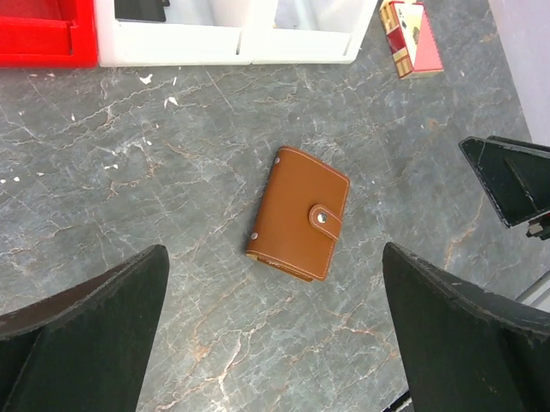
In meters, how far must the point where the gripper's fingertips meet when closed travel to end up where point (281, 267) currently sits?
0.169

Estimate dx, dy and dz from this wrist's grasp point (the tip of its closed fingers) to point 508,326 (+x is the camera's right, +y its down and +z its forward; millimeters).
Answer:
(45, 4, -79)

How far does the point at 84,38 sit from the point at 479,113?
0.522 metres

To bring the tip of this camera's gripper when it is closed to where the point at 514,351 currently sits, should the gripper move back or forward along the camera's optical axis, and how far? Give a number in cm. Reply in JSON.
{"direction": "back", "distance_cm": 8.3}

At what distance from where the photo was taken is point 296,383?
0.317 metres

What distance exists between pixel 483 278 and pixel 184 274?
39.3cm

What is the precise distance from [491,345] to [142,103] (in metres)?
0.282

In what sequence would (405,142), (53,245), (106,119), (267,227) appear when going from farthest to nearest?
(405,142) > (267,227) > (106,119) > (53,245)

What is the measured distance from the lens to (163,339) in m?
0.269

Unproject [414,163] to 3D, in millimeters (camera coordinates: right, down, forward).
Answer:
(167, -51, 442)

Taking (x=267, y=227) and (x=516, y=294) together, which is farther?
(x=516, y=294)

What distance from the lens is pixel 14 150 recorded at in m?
0.241

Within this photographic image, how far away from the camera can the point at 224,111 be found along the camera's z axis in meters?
0.324

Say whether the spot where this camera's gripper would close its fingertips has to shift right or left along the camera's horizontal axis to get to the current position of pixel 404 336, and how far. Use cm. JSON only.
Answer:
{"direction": "right", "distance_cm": 4.3}

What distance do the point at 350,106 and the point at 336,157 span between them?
66 mm

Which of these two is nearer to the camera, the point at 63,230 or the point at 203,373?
the point at 63,230

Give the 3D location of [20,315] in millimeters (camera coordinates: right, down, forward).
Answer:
(-57, 24, 82)

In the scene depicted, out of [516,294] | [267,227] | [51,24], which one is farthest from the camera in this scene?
[516,294]

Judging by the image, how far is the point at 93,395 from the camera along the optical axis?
0.291 ft

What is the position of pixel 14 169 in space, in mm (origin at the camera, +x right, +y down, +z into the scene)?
(-168, -24, 239)

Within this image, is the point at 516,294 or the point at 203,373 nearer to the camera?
the point at 203,373

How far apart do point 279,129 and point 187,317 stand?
0.185 metres

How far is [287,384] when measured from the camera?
313 millimetres

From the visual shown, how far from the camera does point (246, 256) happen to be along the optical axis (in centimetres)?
31.2

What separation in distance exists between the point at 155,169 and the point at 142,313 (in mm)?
184

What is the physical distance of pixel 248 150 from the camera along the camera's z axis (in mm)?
330

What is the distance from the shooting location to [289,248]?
31.2cm
